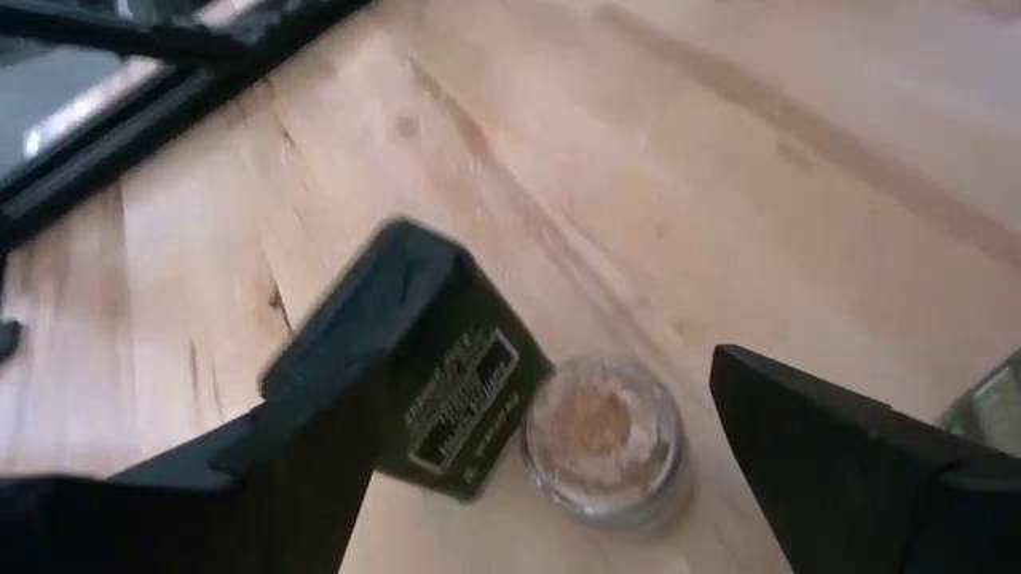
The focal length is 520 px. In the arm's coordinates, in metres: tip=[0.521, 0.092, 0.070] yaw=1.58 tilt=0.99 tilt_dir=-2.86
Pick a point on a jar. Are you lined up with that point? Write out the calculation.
Jar: pixel (603, 447)
Going straight down, the gripper lands at: (578, 401)
Offset right in the picture ≈ 0.005 m
Offset up in the picture ≈ -0.011 m
Picture right, in the arm's axes = (cos(yaw), sin(yaw)) = (cos(1.58), sin(1.58)) = (-0.009, 1.000)
Picture up, in the arm's axes = (-sin(yaw), cos(yaw)) = (-1.000, -0.009)
Move = offset right · picture right + offset up · picture up = 0.005 · (-0.009, 1.000) + (-0.011) · (-1.000, -0.009) = (0.011, 0.005) m
Target = tip + move = (0.521, 0.092) + (0.011, 0.005) = (0.532, 0.097) m
Distance to move = √(0.011² + 0.005²) = 0.012 m
Lined up (within 0.02 m)? 0.012 < 0.02, so yes
